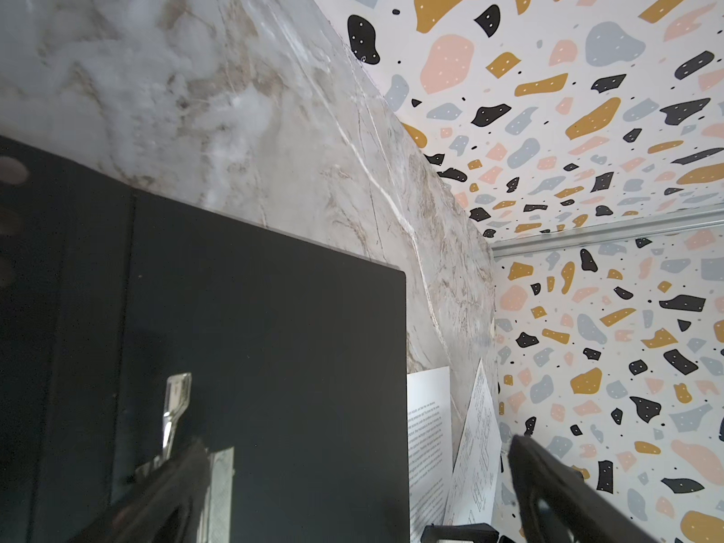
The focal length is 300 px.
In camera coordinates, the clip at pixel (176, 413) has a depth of 12.6 cm.
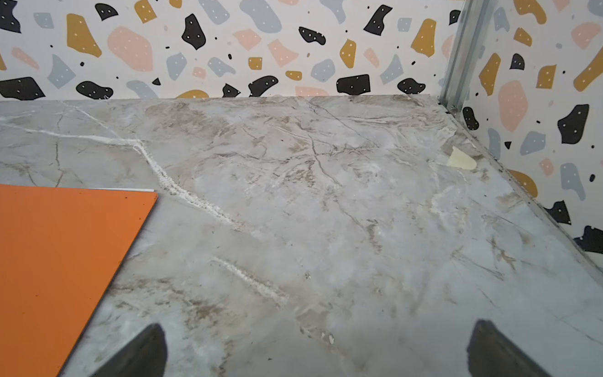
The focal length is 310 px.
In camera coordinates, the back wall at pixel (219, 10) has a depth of 41.6 cm.
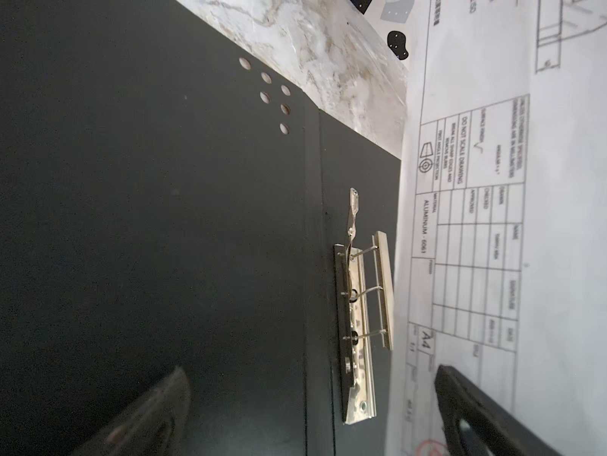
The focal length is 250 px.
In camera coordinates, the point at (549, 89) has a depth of 8.5 cm.
